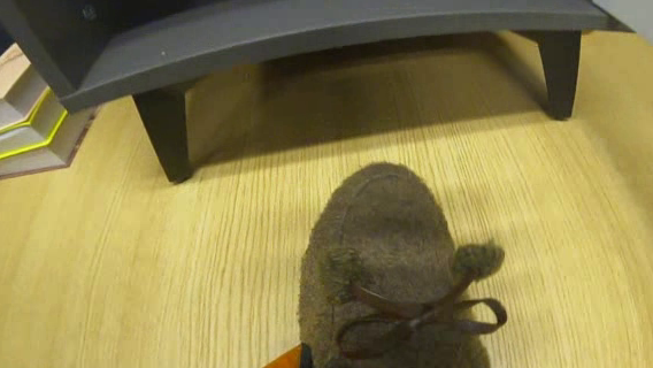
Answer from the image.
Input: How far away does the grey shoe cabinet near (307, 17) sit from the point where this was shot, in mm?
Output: 183 mm.
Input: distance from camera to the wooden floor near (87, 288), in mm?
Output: 237 mm.
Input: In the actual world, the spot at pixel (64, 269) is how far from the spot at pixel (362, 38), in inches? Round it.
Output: 12 in.
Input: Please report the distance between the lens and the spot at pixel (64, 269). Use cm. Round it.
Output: 25 cm.
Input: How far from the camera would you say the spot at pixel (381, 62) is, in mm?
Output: 351 mm.
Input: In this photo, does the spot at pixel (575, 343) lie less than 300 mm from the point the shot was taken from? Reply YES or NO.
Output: YES.
